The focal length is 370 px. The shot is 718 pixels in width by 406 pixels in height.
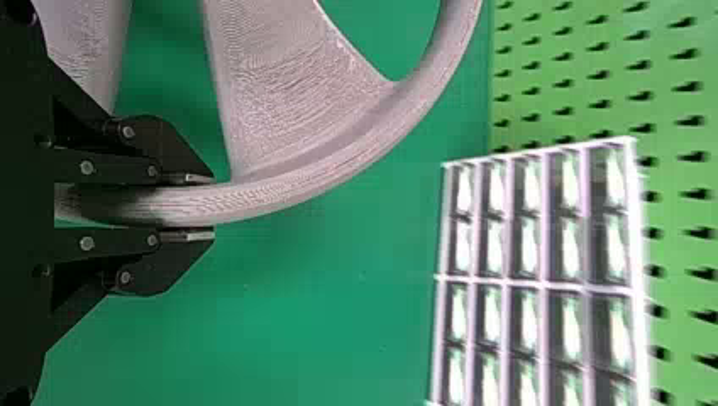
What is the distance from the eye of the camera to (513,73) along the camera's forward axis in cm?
64.6

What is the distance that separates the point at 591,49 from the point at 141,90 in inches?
24.87

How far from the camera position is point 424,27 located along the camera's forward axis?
50.4 cm

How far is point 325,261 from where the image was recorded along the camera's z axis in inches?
13.29

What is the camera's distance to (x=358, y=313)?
36.6cm

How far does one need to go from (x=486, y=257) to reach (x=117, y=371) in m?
0.382

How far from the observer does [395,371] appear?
407mm

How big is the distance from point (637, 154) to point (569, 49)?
0.691 ft

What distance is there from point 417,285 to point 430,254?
0.049 meters

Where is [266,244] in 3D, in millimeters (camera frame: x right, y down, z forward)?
(-74, 30, 289)

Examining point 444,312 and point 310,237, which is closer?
point 310,237

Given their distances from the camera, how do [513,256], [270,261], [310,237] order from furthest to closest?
[513,256]
[310,237]
[270,261]

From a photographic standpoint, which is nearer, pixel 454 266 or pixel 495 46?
pixel 454 266

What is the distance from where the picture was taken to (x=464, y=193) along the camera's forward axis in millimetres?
484

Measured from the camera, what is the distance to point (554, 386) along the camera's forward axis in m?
0.370

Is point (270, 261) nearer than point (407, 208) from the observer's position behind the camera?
Yes

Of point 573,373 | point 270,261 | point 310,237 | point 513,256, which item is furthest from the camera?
point 513,256

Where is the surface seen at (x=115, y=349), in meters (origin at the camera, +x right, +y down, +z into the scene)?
(-0.143, 0.084, 0.212)

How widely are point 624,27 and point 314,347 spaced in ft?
2.074

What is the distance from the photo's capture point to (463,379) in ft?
1.414

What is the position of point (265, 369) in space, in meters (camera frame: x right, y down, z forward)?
(-0.074, 0.126, 0.280)

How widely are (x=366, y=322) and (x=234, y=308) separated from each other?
15.4cm

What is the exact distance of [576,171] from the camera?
40.3 centimetres
